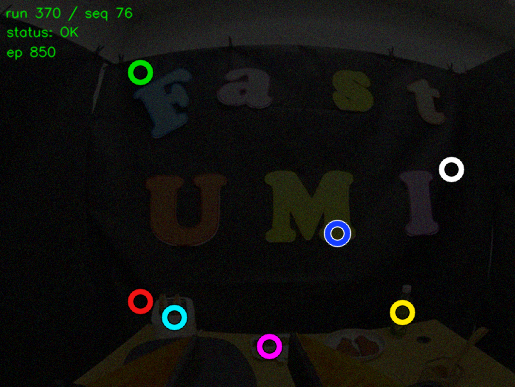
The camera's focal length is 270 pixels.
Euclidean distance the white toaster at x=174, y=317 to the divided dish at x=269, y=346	302 millimeters
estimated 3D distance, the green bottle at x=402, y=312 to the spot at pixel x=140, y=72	1540 millimeters
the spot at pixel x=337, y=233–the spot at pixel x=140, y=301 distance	819 millimeters
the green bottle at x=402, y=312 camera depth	633 millimeters
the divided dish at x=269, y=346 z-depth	648 millimeters
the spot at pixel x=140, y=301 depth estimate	867 millimeters
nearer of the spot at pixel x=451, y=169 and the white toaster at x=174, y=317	the white toaster at x=174, y=317
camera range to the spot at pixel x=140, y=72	1054 millimeters
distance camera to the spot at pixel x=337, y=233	907 millimeters
